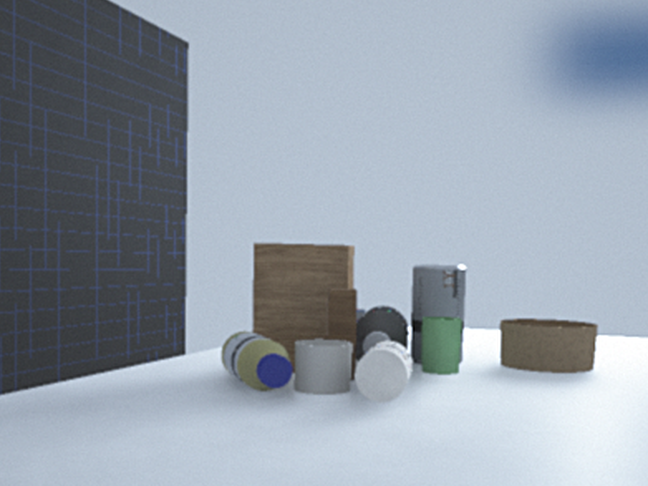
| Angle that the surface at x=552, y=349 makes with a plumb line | 2° |
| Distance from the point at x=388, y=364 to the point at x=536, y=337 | 27.5 cm |
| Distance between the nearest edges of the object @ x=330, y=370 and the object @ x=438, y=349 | 13.5 cm |
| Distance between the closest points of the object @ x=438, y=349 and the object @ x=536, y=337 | 7.4 cm |
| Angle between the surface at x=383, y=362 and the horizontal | 90° |
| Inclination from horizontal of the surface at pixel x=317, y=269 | 90° |
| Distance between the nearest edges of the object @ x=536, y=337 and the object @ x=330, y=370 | 24.8 cm |
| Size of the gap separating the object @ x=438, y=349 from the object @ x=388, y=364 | 8.0 cm |
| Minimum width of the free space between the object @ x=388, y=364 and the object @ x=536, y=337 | 18.6 cm |
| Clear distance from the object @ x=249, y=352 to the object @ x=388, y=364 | 5.7 cm |
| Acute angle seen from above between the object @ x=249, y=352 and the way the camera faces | 19° |
